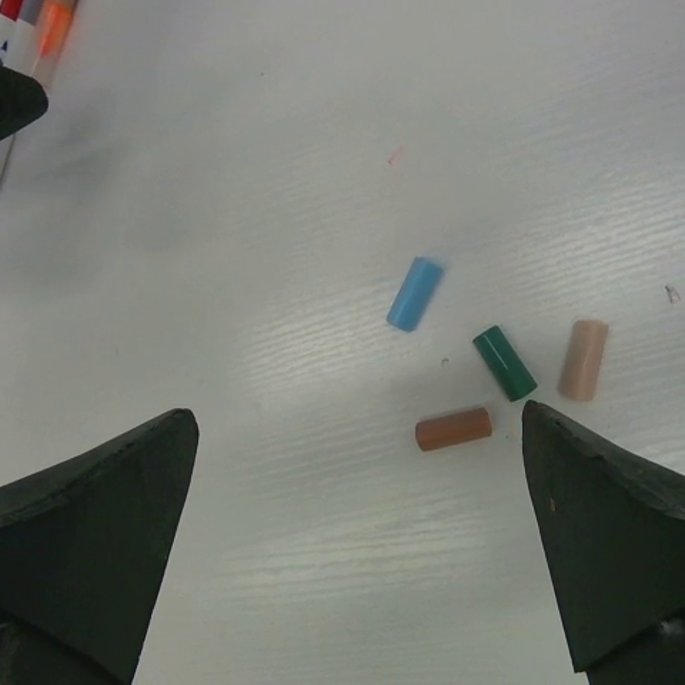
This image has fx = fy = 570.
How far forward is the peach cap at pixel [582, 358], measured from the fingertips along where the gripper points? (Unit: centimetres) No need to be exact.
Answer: 5 centimetres
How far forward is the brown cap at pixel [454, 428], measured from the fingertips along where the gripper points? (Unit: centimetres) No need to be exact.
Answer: 4 centimetres
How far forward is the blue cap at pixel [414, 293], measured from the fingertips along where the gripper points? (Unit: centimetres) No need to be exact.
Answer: 9 centimetres
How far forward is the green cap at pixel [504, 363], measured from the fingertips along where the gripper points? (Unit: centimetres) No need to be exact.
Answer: 6 centimetres
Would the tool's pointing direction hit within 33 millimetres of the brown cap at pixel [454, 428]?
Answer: no
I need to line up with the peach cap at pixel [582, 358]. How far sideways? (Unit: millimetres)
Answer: 85 millimetres to the right
